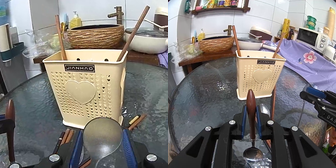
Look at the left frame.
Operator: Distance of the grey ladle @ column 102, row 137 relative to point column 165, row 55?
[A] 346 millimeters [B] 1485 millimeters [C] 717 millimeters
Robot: [C]
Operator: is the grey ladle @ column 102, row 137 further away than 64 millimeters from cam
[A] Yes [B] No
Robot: [A]
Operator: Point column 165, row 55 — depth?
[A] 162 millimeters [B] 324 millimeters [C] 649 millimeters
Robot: [C]
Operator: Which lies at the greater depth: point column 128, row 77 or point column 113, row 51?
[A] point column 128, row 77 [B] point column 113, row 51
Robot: [A]
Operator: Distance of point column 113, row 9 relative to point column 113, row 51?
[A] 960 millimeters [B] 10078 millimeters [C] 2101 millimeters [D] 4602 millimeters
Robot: [A]
